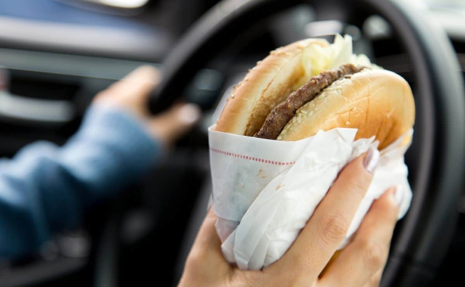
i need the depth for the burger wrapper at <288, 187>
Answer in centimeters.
35.5 cm
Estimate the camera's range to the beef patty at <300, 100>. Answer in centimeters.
35.8 cm
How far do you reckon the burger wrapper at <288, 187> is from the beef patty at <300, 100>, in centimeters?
4.8 cm
